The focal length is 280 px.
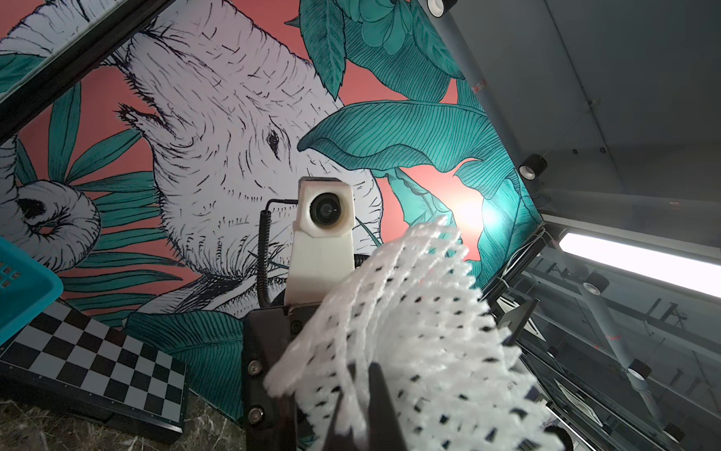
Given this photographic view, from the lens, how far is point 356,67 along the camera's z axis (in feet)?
2.076

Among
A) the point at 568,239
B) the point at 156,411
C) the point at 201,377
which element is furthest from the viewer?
the point at 568,239

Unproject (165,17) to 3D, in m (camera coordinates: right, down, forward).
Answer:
(-0.384, -0.384, 0.539)

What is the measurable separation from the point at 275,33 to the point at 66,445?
72.1cm

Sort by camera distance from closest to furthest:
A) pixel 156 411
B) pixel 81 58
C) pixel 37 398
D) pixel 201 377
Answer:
pixel 37 398 < pixel 156 411 < pixel 81 58 < pixel 201 377

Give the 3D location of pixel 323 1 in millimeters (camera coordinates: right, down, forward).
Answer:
(-82, -461, 598)

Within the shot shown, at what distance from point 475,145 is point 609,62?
2295 millimetres

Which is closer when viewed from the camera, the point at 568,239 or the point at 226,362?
the point at 226,362

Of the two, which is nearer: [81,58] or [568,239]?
[81,58]

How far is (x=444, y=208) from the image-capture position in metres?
0.748

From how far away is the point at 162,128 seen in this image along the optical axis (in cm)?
56.5

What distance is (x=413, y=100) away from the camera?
67.4 centimetres

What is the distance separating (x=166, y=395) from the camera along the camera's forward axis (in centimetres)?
50.7

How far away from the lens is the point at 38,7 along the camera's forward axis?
0.409 meters

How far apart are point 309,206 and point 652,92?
3.003 meters

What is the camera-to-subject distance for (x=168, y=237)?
59.8 cm

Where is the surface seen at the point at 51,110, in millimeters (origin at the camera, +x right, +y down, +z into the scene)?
(-579, -202, 516)

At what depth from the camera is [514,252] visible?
2.778ft

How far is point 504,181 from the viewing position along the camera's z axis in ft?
2.567

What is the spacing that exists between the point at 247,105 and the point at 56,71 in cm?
31.7

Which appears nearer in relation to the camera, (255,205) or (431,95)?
(255,205)

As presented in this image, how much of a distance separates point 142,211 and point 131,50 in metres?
0.294

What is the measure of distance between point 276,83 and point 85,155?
394 mm
